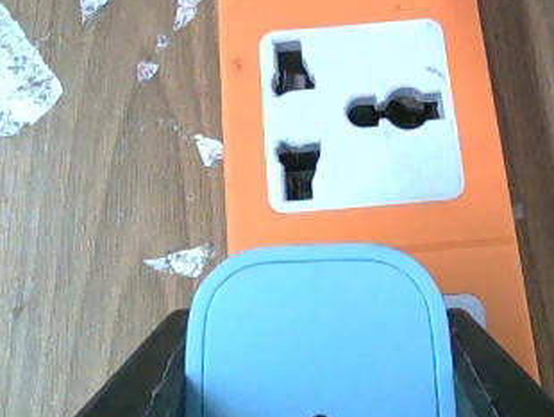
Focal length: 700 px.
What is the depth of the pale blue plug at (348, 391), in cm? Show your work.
Actual span ≈ 2.7 cm
Edges: (186, 391), (453, 391)
Span in the image = 453 − 186 = 267 px
Depth = focal length × actual span ÷ span in the image = 700 × 2.7 ÷ 267 = 7.1 cm
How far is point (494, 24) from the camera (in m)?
0.164
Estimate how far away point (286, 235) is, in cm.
11.8
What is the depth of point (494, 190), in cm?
11.9
